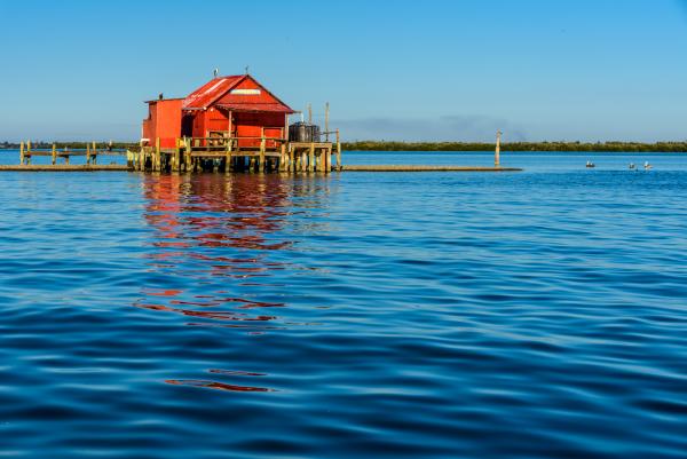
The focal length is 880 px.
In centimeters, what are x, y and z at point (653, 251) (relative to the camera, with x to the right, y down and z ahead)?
(652, 46, 1845)

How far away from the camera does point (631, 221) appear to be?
26.9m

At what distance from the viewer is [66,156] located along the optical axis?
65938mm

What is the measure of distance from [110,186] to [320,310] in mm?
37284

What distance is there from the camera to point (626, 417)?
6.75m

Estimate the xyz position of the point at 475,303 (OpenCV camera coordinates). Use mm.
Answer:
(1752, 986, 11609)

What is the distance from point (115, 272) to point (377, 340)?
645cm

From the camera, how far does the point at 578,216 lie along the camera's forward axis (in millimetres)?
28500

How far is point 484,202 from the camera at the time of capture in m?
36.1

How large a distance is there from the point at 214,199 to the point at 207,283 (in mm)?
20071

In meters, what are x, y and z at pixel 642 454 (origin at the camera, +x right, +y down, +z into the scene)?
(2.03, 1.53, 5.95)

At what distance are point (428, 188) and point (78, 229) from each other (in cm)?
2880

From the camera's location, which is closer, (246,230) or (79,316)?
(79,316)

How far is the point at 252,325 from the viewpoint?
1001 centimetres

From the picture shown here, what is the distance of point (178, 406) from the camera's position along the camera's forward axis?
6801mm

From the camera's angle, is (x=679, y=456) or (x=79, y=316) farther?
(x=79, y=316)

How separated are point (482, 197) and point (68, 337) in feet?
104

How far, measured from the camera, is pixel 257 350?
8.79 metres

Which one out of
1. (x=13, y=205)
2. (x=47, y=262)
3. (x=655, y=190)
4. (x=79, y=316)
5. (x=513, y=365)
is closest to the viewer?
(x=513, y=365)

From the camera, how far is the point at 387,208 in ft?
103

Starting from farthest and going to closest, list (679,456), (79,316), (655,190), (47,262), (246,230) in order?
1. (655,190)
2. (246,230)
3. (47,262)
4. (79,316)
5. (679,456)

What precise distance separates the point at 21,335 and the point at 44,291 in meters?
3.09

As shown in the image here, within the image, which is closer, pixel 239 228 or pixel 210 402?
pixel 210 402
